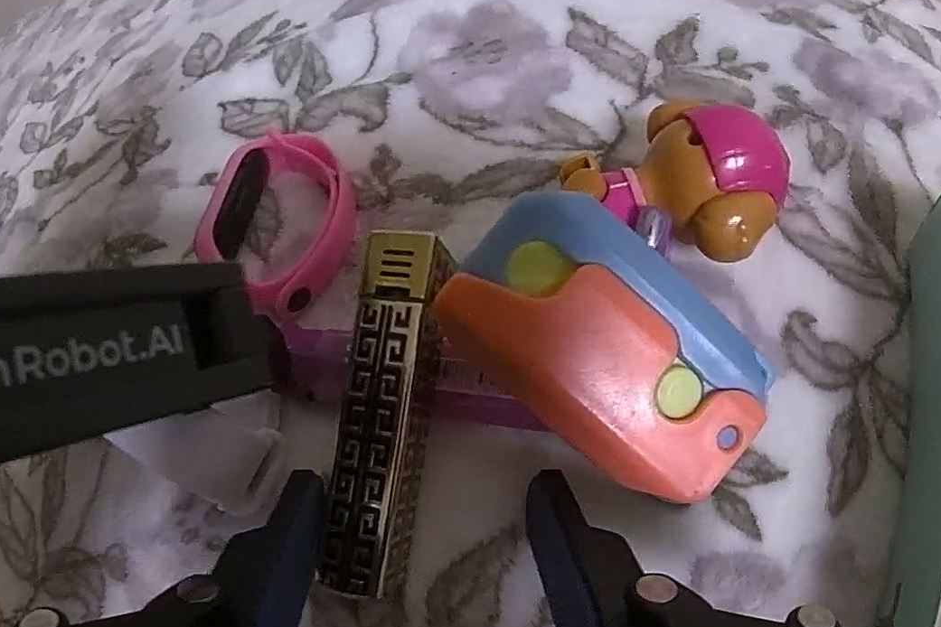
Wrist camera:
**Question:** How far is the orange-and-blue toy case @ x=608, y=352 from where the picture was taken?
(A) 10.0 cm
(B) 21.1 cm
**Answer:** A

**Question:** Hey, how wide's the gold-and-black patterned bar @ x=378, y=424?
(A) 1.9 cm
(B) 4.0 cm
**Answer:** A

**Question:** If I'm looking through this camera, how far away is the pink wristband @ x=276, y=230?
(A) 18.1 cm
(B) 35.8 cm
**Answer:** A

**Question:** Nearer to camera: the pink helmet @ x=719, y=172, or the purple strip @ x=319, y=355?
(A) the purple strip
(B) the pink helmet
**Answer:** B

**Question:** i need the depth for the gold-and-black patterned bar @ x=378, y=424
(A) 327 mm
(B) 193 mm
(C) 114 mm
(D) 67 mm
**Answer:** C

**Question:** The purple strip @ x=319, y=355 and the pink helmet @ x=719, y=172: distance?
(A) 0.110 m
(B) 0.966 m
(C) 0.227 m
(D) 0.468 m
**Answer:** A

